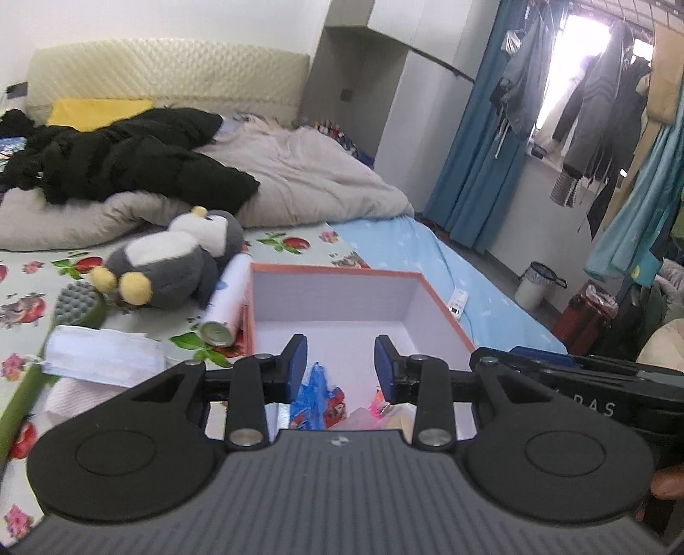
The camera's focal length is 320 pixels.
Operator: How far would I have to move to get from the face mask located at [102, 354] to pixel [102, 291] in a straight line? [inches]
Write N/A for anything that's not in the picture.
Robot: It comes to 6.0in.
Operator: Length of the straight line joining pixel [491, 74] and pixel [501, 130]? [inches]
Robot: 25.2in
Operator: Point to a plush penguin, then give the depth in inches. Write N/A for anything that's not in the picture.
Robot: [171, 264], 17.6in
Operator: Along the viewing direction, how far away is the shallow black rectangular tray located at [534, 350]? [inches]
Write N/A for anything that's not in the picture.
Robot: N/A
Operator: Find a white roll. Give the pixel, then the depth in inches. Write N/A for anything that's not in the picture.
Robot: [227, 308], 18.8in
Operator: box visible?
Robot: yes
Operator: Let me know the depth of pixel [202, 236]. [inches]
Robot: Somewhere near 21.6in.
